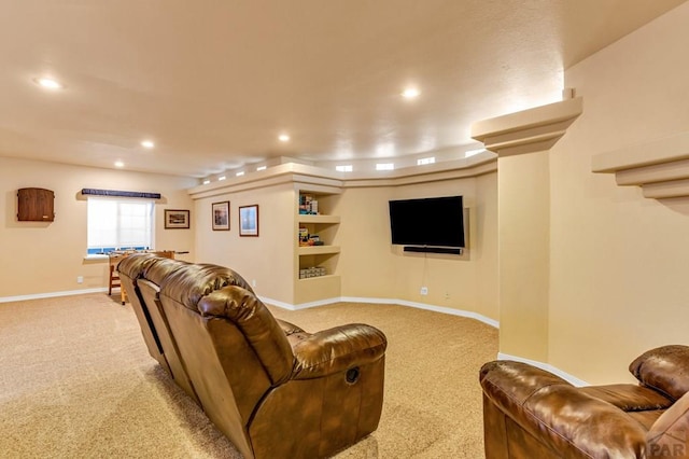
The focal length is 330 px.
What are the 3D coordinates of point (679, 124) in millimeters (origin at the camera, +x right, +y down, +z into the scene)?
(1943, -608, 1902)

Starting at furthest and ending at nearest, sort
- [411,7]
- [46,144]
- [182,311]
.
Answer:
[46,144]
[411,7]
[182,311]

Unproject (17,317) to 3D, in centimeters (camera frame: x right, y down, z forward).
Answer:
(-457, 123, 459)

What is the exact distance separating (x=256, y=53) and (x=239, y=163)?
394 centimetres

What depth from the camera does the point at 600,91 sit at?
2.33 metres

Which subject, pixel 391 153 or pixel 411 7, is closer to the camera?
pixel 411 7

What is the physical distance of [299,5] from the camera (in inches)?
72.7

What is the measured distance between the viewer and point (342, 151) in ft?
17.1

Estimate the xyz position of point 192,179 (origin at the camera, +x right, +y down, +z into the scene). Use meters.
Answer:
(-3.55, -1.17, 7.65)

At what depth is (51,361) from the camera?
10.1 feet

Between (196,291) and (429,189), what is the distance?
428cm

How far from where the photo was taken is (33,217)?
18.9 ft

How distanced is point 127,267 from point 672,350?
332 centimetres

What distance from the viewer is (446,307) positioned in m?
4.95

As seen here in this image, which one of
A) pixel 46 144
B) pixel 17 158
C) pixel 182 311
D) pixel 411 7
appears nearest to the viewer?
pixel 182 311

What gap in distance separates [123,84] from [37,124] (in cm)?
197

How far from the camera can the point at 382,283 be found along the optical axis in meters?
5.61

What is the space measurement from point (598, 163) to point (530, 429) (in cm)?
177

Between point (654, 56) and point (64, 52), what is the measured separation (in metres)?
3.87

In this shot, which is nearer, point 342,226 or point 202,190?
point 342,226

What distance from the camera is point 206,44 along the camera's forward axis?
2215 millimetres

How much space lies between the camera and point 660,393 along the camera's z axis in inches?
56.3

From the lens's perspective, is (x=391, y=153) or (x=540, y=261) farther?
(x=391, y=153)
